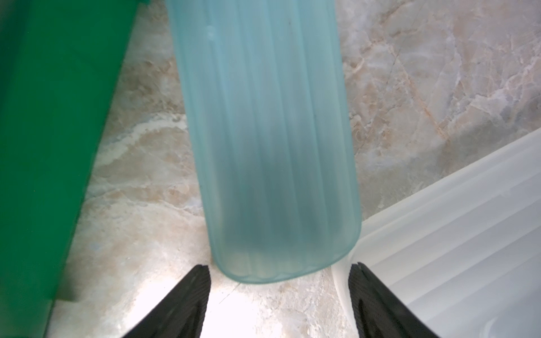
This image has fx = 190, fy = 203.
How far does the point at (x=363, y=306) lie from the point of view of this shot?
~3.4 in

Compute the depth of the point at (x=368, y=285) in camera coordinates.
~3.3 in

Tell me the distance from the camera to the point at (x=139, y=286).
~4.0 in

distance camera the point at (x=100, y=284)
~3.8 in

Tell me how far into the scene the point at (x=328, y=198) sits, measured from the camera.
~4.4 in

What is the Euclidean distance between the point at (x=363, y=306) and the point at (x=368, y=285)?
~0.5 in

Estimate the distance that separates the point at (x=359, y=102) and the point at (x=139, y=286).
~6.2 in

